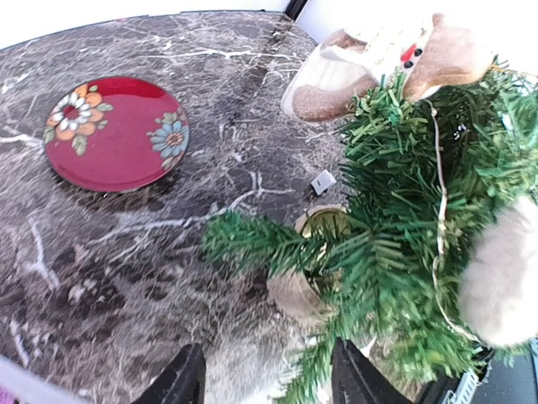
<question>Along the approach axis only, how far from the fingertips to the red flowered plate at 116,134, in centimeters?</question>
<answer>Something like 21.4 cm.</answer>
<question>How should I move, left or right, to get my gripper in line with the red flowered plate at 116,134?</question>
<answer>Left, that's it.</answer>
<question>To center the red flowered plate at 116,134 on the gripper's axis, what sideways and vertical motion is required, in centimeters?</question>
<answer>Move 15.6 cm left and 4.3 cm up.</answer>
